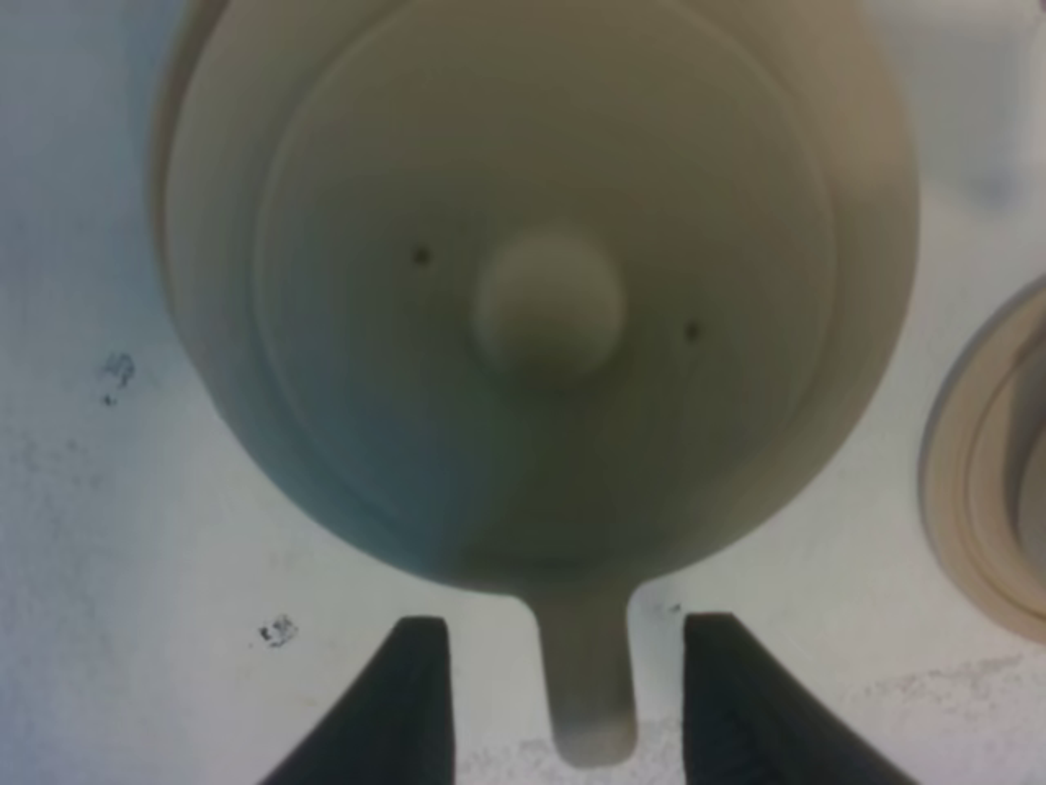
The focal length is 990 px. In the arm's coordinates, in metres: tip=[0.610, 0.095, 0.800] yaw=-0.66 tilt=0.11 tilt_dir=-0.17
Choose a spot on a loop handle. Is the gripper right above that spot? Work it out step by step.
Loop handle: at (585, 695)
Where the gripper would land: (559, 640)
Offset right in the picture ≈ 0.003 m
Offset up in the picture ≈ -0.004 m
Picture right, in the arm's axes = (cos(yaw), sin(yaw)) = (cos(-0.66), sin(-0.66)) = (0.790, -0.613)
Picture up, in the arm's axes = (-sin(yaw), cos(yaw)) = (0.613, 0.790)
Move = offset right × picture right + offset up × picture up = 0.003 × (0.790, -0.613) + (-0.004) × (0.613, 0.790) = (0.000, -0.005) m
Target = tip + move = (0.610, 0.095) + (0.000, -0.005) = (0.610, 0.090) m
Distance to move = √(0.000² + (-0.005)²) = 0.005 m
Lined up (within 0.02 m)? 0.005 < 0.02, so yes
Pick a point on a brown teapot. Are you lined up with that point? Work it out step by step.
Brown teapot: at (548, 311)
Where the gripper would land: (559, 640)
Offset right in the picture ≈ -0.003 m
Offset up in the picture ≈ 0.046 m
Picture right, in the arm's axes = (cos(yaw), sin(yaw)) = (cos(-0.66), sin(-0.66)) = (0.790, -0.613)
Picture up, in the arm's axes = (-sin(yaw), cos(yaw)) = (0.613, 0.790)
Move = offset right × picture right + offset up × picture up = -0.003 × (0.790, -0.613) + 0.046 × (0.613, 0.790) = (0.026, 0.038) m
Target = tip + move = (0.610, 0.095) + (0.026, 0.038) = (0.636, 0.133) m
Distance to move = √(0.026² + 0.038²) = 0.046 m
Lined up (within 0.02 m)? 0.046 ≥ 0.02, so no
